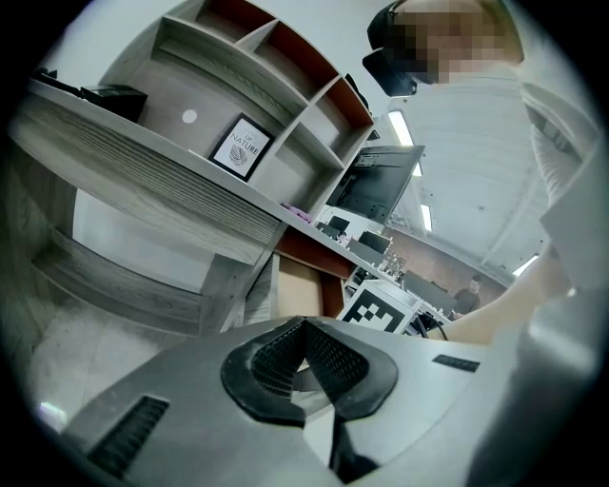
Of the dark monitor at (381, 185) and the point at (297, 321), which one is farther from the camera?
dark monitor at (381, 185)
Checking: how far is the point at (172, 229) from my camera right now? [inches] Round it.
5
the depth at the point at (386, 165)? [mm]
915
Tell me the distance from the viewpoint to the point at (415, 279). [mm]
1680
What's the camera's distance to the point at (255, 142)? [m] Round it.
0.43
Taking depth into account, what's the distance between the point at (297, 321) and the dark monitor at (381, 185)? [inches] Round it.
43
